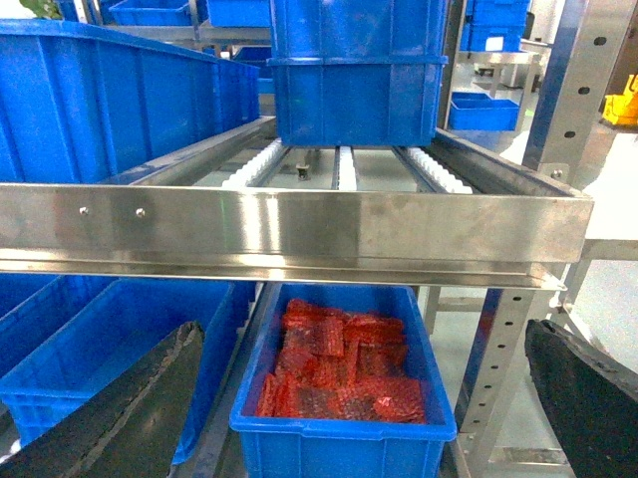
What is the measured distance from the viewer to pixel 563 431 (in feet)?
0.28

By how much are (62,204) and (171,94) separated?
0.31 m

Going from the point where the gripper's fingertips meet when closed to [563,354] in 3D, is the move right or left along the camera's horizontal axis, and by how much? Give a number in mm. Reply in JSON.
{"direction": "right", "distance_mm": 41}

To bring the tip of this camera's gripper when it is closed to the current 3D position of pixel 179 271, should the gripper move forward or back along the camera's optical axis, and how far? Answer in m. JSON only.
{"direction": "forward", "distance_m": 0.319}

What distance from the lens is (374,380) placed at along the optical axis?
0.80 meters

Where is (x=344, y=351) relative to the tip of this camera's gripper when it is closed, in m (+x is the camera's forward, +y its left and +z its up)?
(0.822, -0.034, -0.213)

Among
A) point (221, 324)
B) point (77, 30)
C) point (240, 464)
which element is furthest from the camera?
point (221, 324)

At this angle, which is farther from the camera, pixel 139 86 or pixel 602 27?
pixel 139 86

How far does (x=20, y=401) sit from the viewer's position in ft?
2.23

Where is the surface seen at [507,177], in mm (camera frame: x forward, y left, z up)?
(531, -242, 95)

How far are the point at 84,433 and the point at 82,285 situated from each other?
1310mm

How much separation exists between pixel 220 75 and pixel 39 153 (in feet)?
1.70

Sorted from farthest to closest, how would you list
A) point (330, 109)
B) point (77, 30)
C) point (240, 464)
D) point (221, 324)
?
point (221, 324) > point (330, 109) > point (240, 464) > point (77, 30)

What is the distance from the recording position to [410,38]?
29.79 inches

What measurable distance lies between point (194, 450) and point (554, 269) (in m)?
0.69

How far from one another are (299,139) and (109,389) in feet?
2.69

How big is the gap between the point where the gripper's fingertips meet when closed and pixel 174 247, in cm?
35.2

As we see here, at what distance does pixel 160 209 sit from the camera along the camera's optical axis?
0.39 meters

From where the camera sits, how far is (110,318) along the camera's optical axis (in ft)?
3.28

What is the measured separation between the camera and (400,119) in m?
0.82

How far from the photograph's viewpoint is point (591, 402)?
7.7 centimetres

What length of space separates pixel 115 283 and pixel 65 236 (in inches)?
27.03

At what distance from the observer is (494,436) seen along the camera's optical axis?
2.600 feet

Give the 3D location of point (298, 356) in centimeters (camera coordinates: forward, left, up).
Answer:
(87.8, 6.0, -23.6)

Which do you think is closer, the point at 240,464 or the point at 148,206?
the point at 148,206

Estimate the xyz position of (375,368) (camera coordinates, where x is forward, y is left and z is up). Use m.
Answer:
(0.883, -0.109, -0.266)
